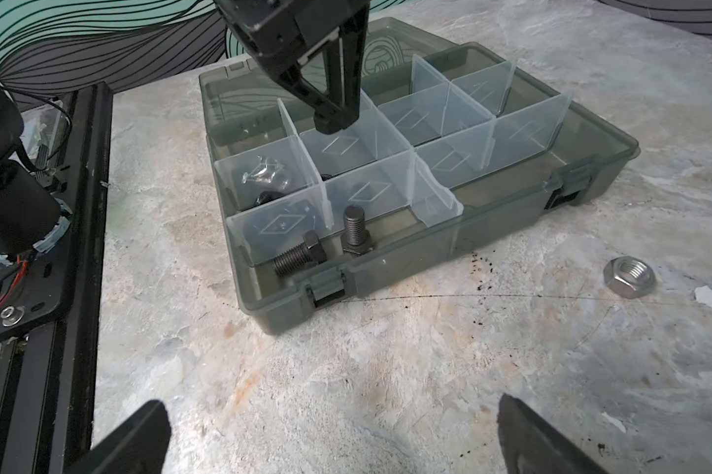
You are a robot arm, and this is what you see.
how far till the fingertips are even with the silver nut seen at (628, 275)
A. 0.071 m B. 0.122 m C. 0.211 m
B. 0.122 m
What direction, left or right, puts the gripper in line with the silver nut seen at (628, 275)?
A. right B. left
A. right
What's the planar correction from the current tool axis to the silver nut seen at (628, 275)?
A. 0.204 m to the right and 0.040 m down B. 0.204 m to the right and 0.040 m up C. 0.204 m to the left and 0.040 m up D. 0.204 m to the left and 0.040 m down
A. 0.204 m to the right and 0.040 m down
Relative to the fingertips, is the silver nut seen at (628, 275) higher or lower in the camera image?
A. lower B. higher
B. higher
